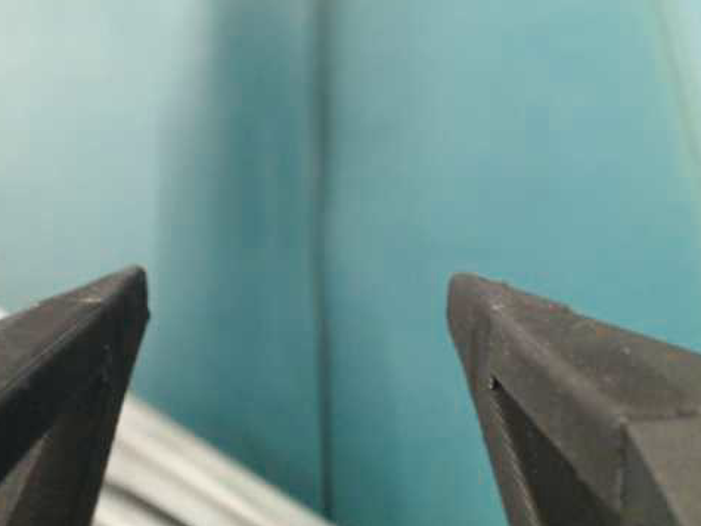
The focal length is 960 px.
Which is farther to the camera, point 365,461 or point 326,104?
point 326,104

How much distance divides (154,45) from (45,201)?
104 mm

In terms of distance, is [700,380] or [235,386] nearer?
[700,380]

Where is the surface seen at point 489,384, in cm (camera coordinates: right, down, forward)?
(2.0, 1.7, 13.8)

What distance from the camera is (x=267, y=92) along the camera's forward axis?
481mm

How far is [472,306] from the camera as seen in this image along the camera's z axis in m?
0.143

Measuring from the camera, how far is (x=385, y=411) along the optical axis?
42.5 centimetres

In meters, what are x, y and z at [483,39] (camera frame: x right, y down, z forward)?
(0.073, -0.123, 0.533)

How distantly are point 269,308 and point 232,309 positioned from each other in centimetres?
1.7

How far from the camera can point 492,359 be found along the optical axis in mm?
133

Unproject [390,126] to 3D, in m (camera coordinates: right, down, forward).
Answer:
(0.020, -0.070, 0.492)

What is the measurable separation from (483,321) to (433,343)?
0.311 meters

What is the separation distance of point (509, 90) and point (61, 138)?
0.238m

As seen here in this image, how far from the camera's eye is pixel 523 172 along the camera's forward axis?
502 millimetres

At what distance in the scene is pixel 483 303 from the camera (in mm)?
137

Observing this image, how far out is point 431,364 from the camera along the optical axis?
0.441 meters

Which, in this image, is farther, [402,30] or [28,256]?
[402,30]

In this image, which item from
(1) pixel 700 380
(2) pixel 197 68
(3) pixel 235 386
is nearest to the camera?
(1) pixel 700 380

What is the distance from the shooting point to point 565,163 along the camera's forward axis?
51.2 cm

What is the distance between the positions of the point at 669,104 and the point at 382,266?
0.209 m

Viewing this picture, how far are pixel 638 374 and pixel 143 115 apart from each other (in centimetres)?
38.9

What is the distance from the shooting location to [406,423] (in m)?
0.425

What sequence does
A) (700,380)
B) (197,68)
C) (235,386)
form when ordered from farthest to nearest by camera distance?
(197,68) > (235,386) > (700,380)
